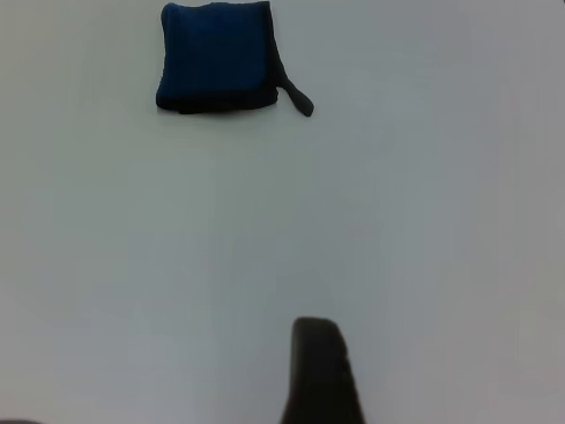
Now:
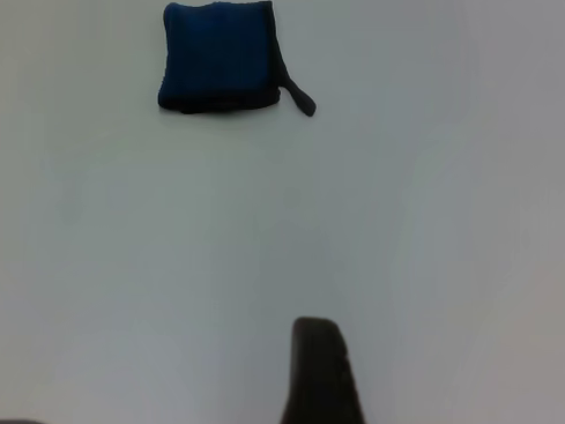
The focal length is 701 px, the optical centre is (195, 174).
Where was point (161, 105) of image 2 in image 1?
[158, 105]
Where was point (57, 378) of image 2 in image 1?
[53, 378]
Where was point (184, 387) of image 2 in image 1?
[181, 387]
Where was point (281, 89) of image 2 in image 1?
[279, 89]
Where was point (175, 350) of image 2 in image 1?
[172, 350]
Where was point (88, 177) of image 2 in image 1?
[85, 177]
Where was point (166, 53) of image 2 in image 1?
[164, 54]
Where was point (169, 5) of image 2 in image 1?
[167, 5]
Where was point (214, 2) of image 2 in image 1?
[212, 3]
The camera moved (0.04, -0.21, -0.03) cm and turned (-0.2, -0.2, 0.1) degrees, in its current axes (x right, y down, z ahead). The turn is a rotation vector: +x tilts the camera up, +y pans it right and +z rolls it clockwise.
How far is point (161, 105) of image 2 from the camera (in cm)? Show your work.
Match in image 1: (158, 105)
Lens distortion: small
Corrected for the turn = (158, 105) rotated by (0.2, 0.2, -0.1) degrees = (160, 103)
Disparity in y = 103 − 105 = -2 px, too small to triangulate
Depth ≈ 58.7 cm
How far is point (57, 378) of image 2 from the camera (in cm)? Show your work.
Match in image 1: (53, 378)
Lens distortion: small
Corrected for the turn = (53, 378) rotated by (0.2, 0.2, -0.1) degrees = (56, 375)
Disparity in y = 375 − 378 = -3 px, too small to triangulate
Depth ≈ 47.1 cm
